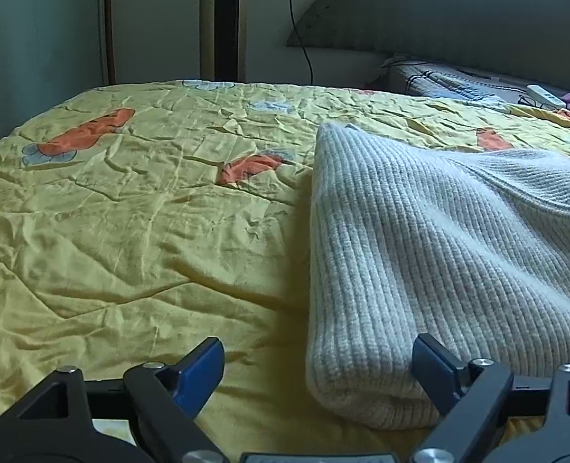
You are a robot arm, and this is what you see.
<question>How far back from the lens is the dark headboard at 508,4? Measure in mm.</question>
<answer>1259 millimetres</answer>
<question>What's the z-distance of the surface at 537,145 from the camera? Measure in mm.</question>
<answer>569 millimetres</answer>
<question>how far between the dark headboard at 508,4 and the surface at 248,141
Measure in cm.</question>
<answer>150.6 centimetres</answer>
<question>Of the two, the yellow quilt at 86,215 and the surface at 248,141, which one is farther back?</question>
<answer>The surface at 248,141</answer>
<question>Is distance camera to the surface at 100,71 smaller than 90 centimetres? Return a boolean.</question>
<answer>False</answer>
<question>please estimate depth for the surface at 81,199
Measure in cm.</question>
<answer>34.9 centimetres</answer>
